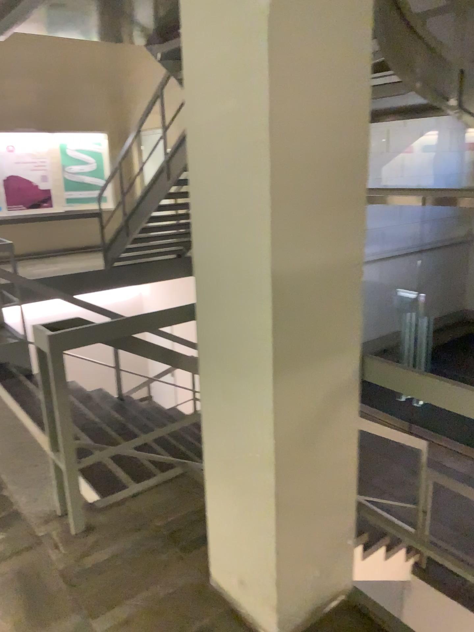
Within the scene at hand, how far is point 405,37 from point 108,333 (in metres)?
2.81

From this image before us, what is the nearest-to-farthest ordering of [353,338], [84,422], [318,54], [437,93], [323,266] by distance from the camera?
[318,54], [323,266], [353,338], [437,93], [84,422]

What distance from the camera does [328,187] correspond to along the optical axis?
1.43m

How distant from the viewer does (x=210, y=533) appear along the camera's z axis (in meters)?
1.81

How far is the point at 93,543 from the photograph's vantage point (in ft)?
7.14

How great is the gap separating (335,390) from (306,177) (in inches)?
25.4

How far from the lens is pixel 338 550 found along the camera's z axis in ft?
5.73

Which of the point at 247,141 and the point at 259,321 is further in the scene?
the point at 259,321

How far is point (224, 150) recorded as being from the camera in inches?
55.9

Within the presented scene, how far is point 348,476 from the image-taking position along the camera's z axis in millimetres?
1732

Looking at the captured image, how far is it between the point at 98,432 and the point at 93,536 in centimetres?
173

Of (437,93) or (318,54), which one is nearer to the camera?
(318,54)

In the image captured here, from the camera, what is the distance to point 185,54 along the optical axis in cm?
145

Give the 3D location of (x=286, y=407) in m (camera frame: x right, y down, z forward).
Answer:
(0.14, 0.28, 1.50)

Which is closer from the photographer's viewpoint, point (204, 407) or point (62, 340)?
point (204, 407)

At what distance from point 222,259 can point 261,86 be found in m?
0.48

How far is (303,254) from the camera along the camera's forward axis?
1451 mm

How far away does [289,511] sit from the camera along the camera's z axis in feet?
5.18

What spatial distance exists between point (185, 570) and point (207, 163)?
1.51 meters

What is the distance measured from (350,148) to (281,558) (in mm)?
1209

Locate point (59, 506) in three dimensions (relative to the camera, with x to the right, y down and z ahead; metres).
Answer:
(-0.77, 0.86, 2.30)

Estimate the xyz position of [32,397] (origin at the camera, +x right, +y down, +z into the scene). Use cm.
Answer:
(-153, 67, 395)

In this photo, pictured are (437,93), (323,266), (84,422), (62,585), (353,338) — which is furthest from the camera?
(84,422)
